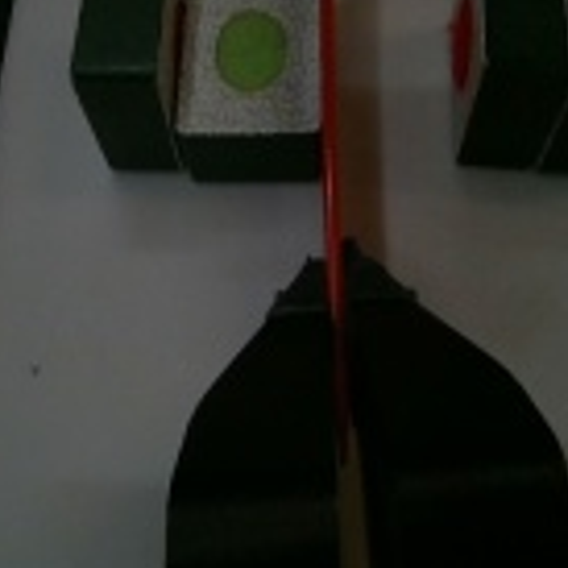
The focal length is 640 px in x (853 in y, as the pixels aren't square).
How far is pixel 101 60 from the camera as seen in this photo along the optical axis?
12.0 centimetres

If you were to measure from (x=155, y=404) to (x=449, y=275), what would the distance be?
63 millimetres

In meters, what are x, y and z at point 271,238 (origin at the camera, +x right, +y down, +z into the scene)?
(-0.003, -0.008, 0.139)

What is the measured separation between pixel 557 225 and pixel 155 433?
8.9cm

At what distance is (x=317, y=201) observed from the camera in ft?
0.46

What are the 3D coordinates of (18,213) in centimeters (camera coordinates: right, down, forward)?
(-5.8, -1.2, 14.1)

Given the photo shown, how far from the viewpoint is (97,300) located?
134mm

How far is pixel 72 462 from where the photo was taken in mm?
127

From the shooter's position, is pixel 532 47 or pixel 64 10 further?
pixel 64 10

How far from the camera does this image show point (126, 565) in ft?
0.40

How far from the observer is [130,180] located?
14.2 centimetres

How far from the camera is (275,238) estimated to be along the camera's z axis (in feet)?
0.46

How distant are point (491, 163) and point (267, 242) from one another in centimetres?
5.1

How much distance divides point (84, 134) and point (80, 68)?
1.02 inches

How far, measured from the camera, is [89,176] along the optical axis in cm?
14.2
